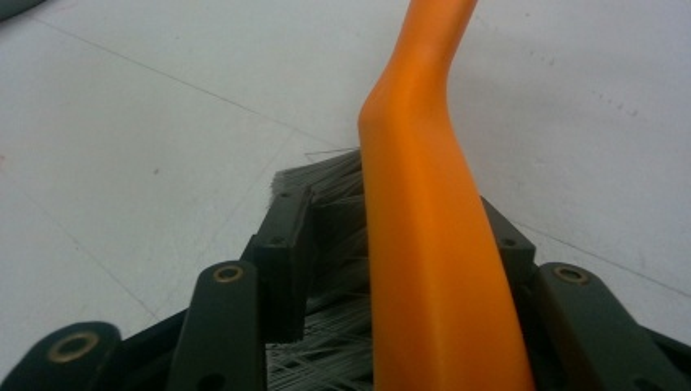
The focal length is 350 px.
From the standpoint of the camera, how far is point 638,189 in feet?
0.367

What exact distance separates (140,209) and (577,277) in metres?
0.162

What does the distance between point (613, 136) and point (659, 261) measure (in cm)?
4.4

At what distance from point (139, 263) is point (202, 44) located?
0.126m

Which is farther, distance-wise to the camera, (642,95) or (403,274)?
(642,95)

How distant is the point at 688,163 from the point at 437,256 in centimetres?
10.3

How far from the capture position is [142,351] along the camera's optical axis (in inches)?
2.41

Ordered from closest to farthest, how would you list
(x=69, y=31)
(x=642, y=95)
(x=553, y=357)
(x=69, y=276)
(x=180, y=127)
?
(x=553, y=357) → (x=642, y=95) → (x=69, y=276) → (x=180, y=127) → (x=69, y=31)

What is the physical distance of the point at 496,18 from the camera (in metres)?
0.157

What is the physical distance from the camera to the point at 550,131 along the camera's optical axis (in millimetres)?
127

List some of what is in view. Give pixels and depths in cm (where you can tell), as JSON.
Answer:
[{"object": "orange handle", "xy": [432, 245], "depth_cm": 7.0}, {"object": "grey bristles", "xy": [326, 202]}]

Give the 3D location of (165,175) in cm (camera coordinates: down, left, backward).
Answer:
(-1.0, 8.2, -16.2)

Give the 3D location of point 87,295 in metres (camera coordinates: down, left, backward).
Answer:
(0.040, 0.104, -0.142)

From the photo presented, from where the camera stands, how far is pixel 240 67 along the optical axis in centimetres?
18.3

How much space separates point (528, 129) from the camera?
0.130 metres

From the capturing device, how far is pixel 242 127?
16.4 cm

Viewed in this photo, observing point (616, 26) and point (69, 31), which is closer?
point (616, 26)

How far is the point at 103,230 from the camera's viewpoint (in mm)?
156
